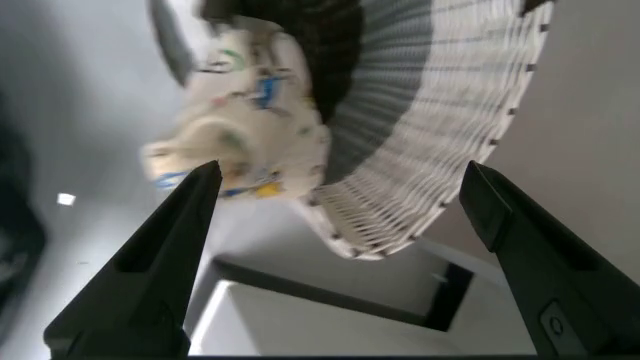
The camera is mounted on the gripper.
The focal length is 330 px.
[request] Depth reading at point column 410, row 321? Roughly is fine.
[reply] About 1018 mm
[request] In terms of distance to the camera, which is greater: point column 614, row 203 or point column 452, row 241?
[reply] Point column 452, row 241
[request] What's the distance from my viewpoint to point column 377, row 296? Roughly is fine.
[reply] About 944 mm
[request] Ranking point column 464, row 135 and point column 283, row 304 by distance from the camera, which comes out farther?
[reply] Point column 283, row 304
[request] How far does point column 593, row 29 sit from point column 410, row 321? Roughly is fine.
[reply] About 942 mm
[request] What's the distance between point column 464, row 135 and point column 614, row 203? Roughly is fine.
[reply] About 560 mm
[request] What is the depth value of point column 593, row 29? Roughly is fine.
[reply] About 793 mm
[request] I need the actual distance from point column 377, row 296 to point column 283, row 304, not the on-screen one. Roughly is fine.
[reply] About 394 mm
